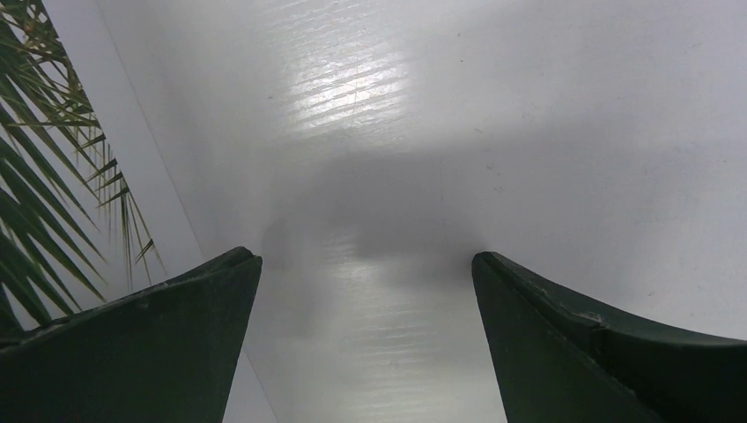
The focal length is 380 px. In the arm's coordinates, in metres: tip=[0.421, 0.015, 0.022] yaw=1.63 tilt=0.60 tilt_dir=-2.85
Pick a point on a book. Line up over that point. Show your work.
Book: at (54, 176)
Spot straight below the gripper: (367, 248)
Offset right in the picture ≈ -0.142 m
Offset up in the picture ≈ 0.025 m
Picture right, in the arm's axes = (cos(yaw), sin(yaw)) = (cos(1.63), sin(1.63)) = (-0.059, 0.998)
Picture up, in the arm's axes = (-sin(yaw), cos(yaw)) = (-0.998, -0.059)
Move = offset right * picture right + offset up * picture up = -0.142 * (-0.059, 0.998) + 0.025 * (-0.998, -0.059) = (-0.017, -0.143) m
New position = tip + move = (0.421, 0.015) + (-0.017, -0.143) = (0.404, -0.128) m
Length of the move = sqrt((-0.017)^2 + (-0.143)^2) = 0.144 m
Lined up before the move (within 0.02 m)? 0.144 >= 0.02, so no
